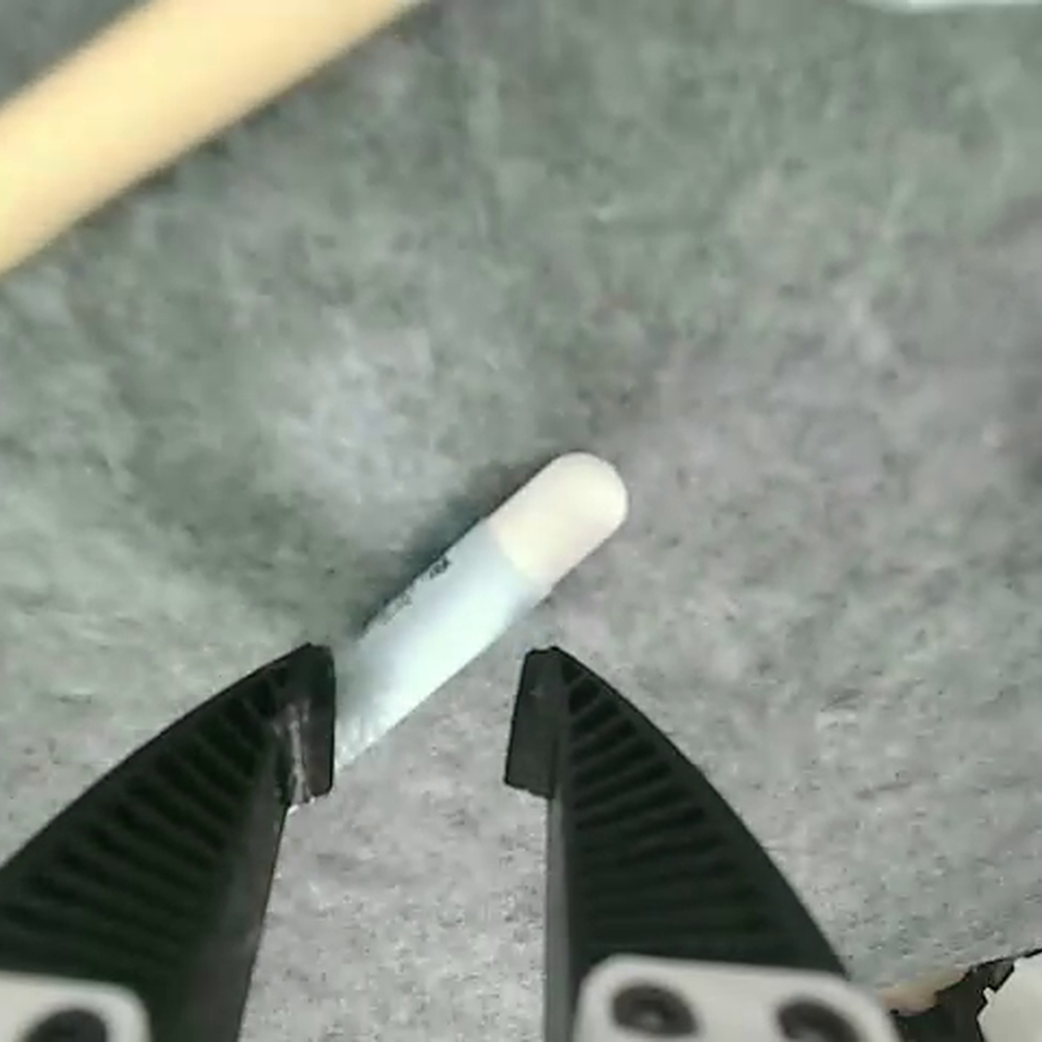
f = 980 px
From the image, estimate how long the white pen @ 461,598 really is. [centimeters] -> approximately 4.6 centimeters
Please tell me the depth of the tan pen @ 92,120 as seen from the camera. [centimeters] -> approximately 8.1 centimeters
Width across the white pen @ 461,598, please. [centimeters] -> approximately 1.2 centimeters
